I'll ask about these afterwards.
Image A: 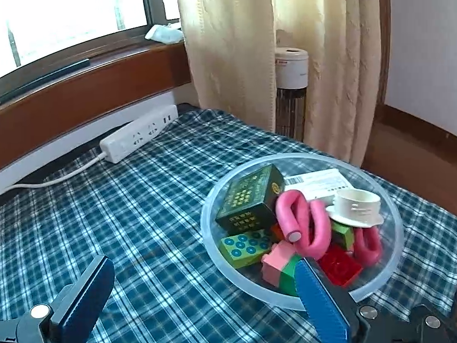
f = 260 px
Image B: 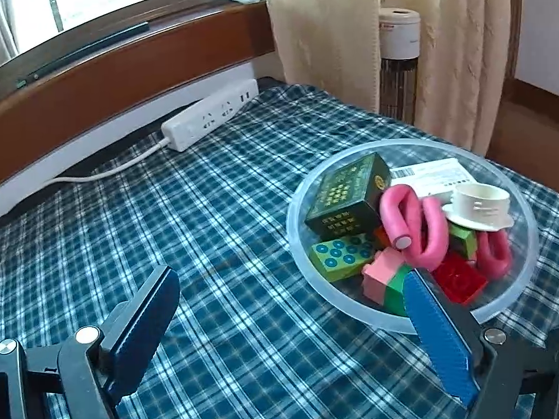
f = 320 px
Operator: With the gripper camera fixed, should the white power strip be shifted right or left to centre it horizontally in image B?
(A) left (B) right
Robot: B
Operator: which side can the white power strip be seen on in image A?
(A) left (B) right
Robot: A
